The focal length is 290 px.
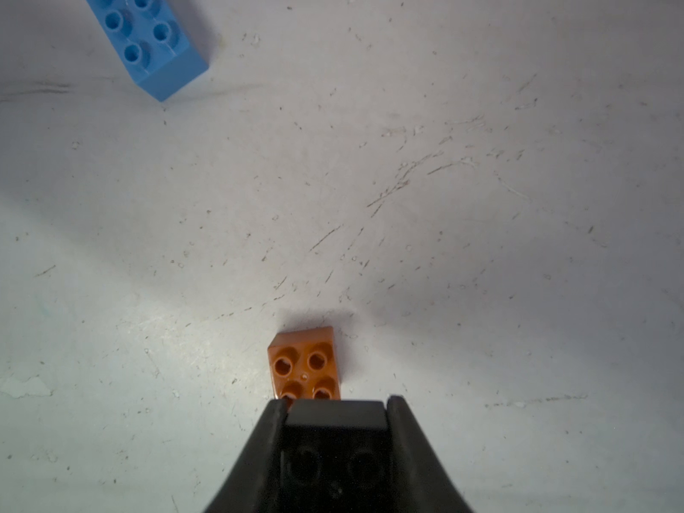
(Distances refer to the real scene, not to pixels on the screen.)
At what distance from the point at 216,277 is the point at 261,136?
75 mm

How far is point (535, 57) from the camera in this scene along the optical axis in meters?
0.150

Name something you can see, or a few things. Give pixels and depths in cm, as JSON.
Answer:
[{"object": "black brick", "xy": [337, 419], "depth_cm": 8.6}]

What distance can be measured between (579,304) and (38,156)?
0.302 m

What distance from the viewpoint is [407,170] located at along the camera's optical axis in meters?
0.153

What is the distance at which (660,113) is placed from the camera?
0.152m

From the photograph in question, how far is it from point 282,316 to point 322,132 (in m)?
0.094

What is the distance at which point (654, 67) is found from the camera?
15.1 cm

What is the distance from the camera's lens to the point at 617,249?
6.16 inches

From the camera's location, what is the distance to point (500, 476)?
163 mm

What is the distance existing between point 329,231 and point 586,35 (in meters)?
0.162

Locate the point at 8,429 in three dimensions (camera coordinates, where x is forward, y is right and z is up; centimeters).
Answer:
(15.9, -19.0, -9.2)

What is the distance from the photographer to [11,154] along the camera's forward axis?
5.93 inches

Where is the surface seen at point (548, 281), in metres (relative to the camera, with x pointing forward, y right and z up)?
(0.157, 0.109, -0.012)

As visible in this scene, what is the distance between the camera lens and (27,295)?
15.5 centimetres
